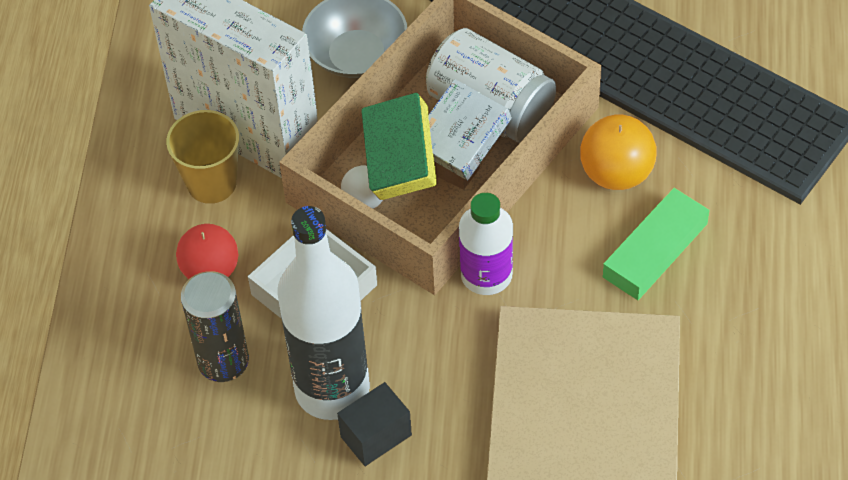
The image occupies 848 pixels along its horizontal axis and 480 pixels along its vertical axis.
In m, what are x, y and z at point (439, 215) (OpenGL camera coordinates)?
(0.016, 0.026, -2.167)

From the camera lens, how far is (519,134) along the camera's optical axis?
217.7 cm

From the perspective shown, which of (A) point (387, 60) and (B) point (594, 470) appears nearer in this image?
(B) point (594, 470)

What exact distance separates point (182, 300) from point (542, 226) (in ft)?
1.35

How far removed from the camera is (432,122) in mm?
2145

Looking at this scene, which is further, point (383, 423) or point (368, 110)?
point (368, 110)

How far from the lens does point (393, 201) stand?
85.78 inches

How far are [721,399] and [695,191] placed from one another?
253mm

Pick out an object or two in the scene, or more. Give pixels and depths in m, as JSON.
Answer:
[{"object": "block", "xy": [655, 244], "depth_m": 2.110}, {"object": "jar", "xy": [493, 79], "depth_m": 2.164}]

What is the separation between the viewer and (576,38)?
7.466 ft

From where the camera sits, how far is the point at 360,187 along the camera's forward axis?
2.14 meters

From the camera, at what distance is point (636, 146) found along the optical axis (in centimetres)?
212.7

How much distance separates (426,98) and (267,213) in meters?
0.23

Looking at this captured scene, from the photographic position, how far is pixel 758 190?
2175mm

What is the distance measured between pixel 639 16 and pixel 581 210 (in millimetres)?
264

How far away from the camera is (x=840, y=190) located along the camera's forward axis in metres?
2.17

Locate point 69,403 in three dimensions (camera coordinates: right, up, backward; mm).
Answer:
(-358, -165, -2059)
